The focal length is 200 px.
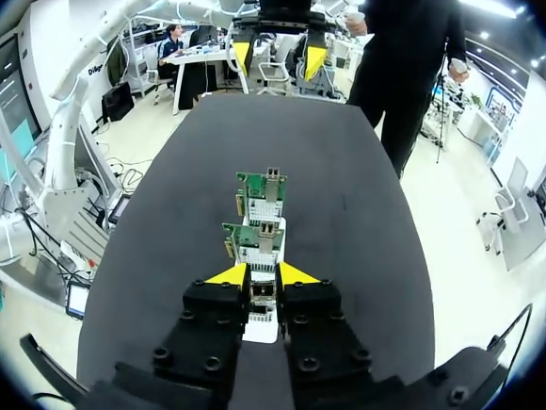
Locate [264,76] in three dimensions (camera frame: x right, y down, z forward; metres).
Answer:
(-0.098, -1.647, 2.186)

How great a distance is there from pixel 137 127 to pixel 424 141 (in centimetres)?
391.5

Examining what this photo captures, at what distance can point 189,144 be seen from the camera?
520mm

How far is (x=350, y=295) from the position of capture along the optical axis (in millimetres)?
292

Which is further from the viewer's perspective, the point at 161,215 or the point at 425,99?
the point at 425,99

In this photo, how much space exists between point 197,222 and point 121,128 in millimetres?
2806

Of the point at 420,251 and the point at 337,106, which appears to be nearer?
the point at 420,251

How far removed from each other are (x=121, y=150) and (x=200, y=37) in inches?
69.44

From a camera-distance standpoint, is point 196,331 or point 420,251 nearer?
point 196,331

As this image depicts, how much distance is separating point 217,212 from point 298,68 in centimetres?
248.6

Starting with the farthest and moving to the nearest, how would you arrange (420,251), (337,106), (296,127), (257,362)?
1. (337,106)
2. (296,127)
3. (420,251)
4. (257,362)

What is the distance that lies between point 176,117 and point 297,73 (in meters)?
1.661

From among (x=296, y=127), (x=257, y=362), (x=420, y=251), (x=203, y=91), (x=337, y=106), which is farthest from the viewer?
(x=203, y=91)

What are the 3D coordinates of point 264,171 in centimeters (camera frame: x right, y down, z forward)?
(-2.1, -7.9, 46.0)

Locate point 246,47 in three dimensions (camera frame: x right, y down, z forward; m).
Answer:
(-0.028, -0.169, 0.164)

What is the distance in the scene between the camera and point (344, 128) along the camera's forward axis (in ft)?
1.928

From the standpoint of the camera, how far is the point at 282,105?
0.670m

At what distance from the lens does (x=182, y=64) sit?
1.741 meters

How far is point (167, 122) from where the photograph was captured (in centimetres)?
206.5

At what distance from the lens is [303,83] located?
7.306ft

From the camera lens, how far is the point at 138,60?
7.099ft

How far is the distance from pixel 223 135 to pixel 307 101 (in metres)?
0.380

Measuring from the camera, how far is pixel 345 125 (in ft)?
1.965
